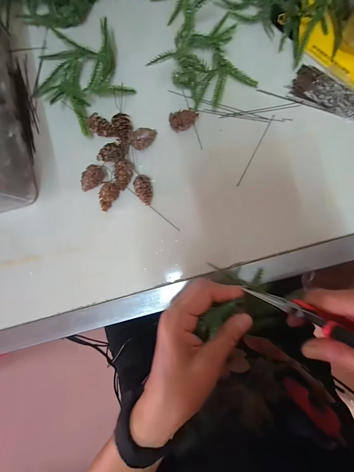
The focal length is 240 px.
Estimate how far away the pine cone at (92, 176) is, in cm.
28.9
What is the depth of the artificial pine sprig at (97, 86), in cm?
29.8
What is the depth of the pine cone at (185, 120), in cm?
28.9
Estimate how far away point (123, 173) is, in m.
0.278
